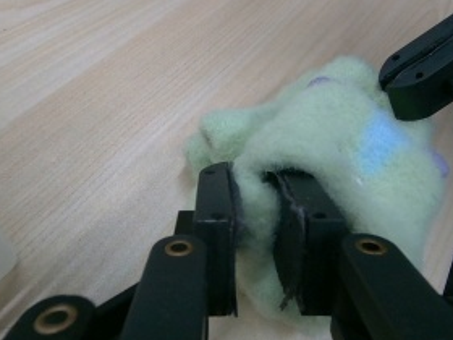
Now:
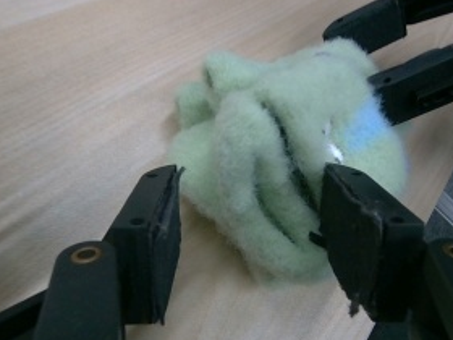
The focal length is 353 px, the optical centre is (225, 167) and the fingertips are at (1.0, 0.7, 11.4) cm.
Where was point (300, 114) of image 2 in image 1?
[304, 152]
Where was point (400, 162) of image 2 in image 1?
[428, 172]
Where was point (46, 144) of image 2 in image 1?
[70, 228]
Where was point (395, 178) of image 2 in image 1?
[425, 192]
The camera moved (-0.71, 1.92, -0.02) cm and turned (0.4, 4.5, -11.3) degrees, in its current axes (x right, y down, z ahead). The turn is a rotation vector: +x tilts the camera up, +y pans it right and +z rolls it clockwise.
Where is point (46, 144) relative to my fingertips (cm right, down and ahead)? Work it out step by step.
Match in image 1: (70, 228)
Lens distortion: small
With the camera's turn undone = (70, 228) rotated by (-0.4, -4.5, 11.3) degrees = (26, 197)
Disparity in y = 197 - 144 = 53 px
Pixels from centre = 197 - 167 = 30 px
Depth = (focal length · move down - pixels from centre · move ahead) / disparity = (353 · 1.92 - 30 · (-0.02)) / 53 = (677.76 - (-0.6)) / 53 = 678.36 / 53 = 12.8 cm
Right of the camera = (x - centre x) · depth / focal length = (46 - 225) · 12.8 / 353 = -6.5 cm
Down from the camera = (y - centre y) · depth / focal length = (144 - 167) · 12.8 / 353 = -0.8 cm
From the fingertips = (right, down, depth) - fingertips = (-6.5, -0.8, 12.8) - (1.0, 0.7, 11.4) = (-7.5, -1.5, 1.4) cm
Is that point where the fingertips would close? no
